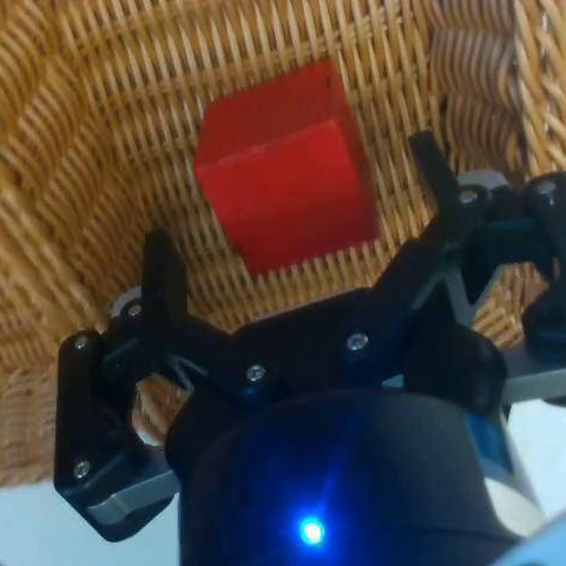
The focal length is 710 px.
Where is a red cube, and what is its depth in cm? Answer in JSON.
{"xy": [284, 177], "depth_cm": 23.2}
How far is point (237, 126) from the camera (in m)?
0.24
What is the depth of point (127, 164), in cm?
30.3
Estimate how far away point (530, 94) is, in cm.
22.3
